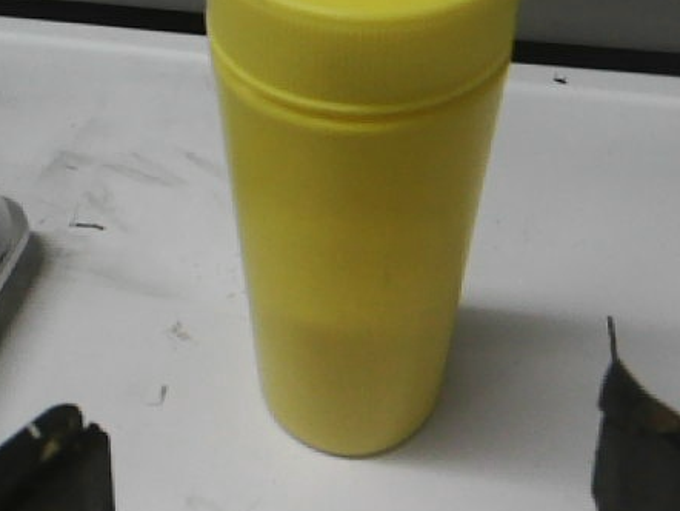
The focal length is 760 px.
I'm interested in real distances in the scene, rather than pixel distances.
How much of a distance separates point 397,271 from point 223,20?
0.07 m

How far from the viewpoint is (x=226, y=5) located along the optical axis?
0.448 feet

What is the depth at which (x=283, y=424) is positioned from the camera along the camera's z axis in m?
0.25

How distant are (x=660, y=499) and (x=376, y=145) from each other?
7.7cm

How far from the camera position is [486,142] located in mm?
158

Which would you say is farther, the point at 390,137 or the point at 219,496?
the point at 219,496

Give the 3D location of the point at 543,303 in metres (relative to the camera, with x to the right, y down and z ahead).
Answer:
(0.077, 0.018, 0.288)

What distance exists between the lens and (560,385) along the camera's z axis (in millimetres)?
266

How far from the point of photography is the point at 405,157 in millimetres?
146

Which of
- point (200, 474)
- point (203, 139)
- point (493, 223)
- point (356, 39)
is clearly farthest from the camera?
point (203, 139)

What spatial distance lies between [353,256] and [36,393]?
14.9 centimetres

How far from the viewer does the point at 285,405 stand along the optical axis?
0.24 meters

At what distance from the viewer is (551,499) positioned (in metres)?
0.24

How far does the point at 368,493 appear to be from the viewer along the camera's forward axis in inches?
9.46

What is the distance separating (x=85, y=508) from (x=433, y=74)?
8.9cm

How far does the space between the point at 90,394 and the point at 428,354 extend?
0.12 metres

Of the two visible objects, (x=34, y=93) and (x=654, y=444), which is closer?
(x=654, y=444)

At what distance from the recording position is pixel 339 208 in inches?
6.24

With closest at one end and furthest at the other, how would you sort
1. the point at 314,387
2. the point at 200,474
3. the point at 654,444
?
the point at 654,444 → the point at 314,387 → the point at 200,474

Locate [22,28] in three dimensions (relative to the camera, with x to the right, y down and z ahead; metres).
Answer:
(-0.165, -0.118, 0.394)

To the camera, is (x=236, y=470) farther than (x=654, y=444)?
Yes

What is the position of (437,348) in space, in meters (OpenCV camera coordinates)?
(0.028, 0.027, 0.218)

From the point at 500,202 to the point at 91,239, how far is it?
17.0 centimetres
